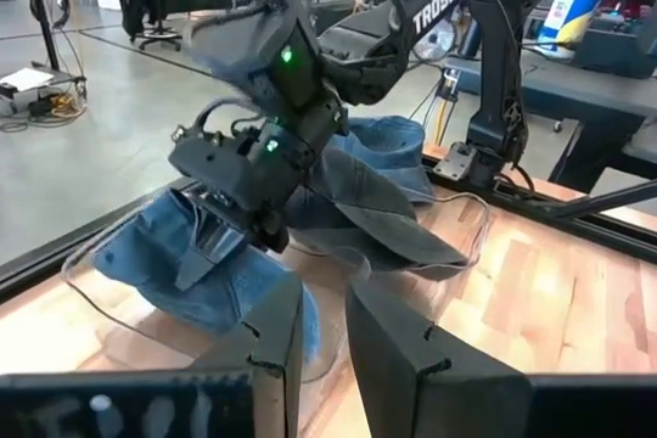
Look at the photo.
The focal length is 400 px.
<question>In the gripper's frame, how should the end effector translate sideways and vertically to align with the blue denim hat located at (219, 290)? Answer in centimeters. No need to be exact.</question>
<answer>left by 7 cm / down by 11 cm</answer>
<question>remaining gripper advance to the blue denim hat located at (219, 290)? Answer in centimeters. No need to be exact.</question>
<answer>approximately 19 cm</answer>
